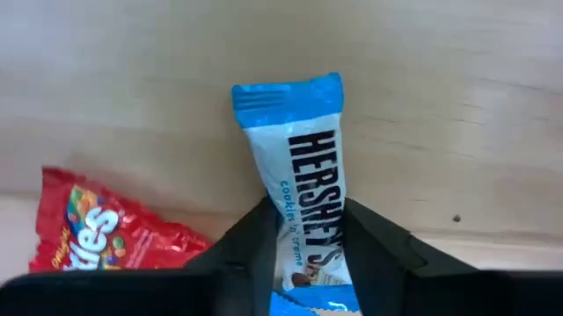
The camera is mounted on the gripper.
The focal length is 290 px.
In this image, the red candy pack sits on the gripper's left.
